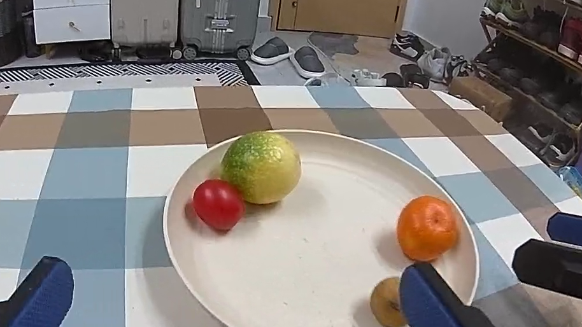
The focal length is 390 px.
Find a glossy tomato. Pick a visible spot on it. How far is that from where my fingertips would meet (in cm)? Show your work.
Where the fingertips would meet: pixel (234, 249), depth ~ 13.1 cm
Glossy tomato: pixel (219, 204), depth ~ 22.8 cm
Forward = object depth - fingertip depth = 22.8 - 13.1 = 9.7 cm
Right of the fingertips ~ -0.9 cm
Down from the fingertips ~ -0.1 cm
Straight-line distance = sqrt(forward**2 + right**2 + down**2) = sqrt(9.7**2 + (-0.9)**2 + (-0.1)**2) = 9.7 cm
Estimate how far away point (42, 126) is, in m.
0.332
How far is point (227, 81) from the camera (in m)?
1.545
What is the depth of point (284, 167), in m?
0.242
